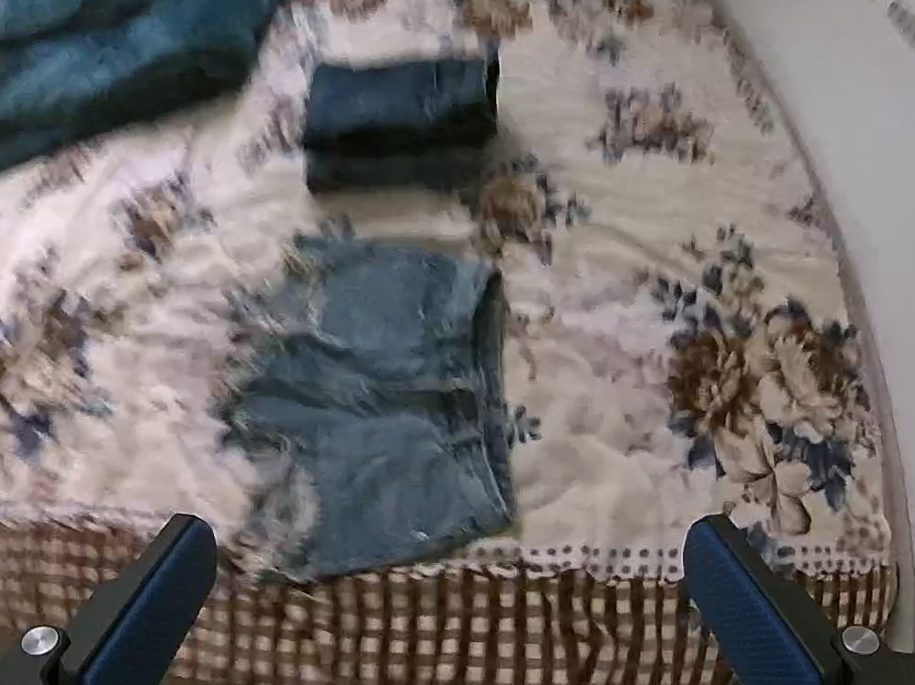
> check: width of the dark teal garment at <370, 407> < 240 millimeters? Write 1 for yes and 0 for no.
0
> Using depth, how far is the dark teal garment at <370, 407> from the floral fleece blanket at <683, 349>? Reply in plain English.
Straight-line distance, the dark teal garment at <370, 407> to the floral fleece blanket at <683, 349>: 384 millimeters.
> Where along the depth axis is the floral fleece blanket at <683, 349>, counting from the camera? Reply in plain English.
The estimated depth of the floral fleece blanket at <683, 349> from the camera is 641 millimeters.
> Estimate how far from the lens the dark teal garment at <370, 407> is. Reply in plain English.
The distance from the camera to the dark teal garment at <370, 407> is 624 millimeters.
